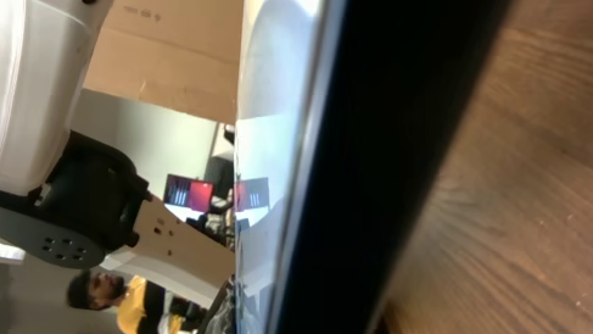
Based on this photo, what's the distance between point (77, 246) and point (522, 243), in cm? Around 35.1 centimetres.
Tell me the distance between point (526, 173) and point (28, 171). Answer in cm. Looks like 38.2 centimetres.
Give me the range from the camera to point (115, 202). Answer in cm. Depth: 32.7 centimetres.
How far away does point (77, 246) sit from the point where this was shot, in cm? The camera is 30.0 centimetres from point (77, 246).
What is the range offset of point (213, 248) behind point (522, 243), in cm? By about 8.3 centimetres.
Checking: how far is point (28, 171) from my camera right now, in cm? Roughly 26.4 centimetres from the viewpoint.
